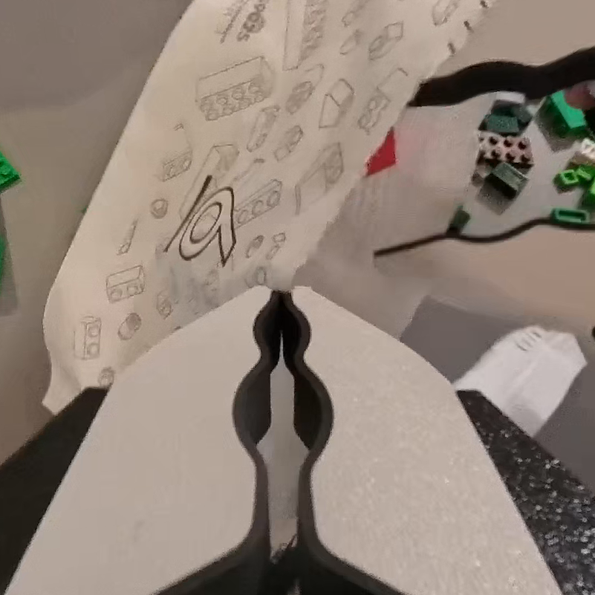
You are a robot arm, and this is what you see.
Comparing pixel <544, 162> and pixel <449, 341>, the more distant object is pixel <544, 162>.
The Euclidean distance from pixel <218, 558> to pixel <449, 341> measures 21.2 centimeters.
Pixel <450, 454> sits 8.3 centimeters from the camera.
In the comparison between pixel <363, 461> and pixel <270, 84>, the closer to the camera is pixel <363, 461>.
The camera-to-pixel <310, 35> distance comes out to 17.6 centimeters.
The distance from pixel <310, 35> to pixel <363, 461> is 13.6 centimeters.
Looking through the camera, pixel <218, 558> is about 6.7 centimeters away.
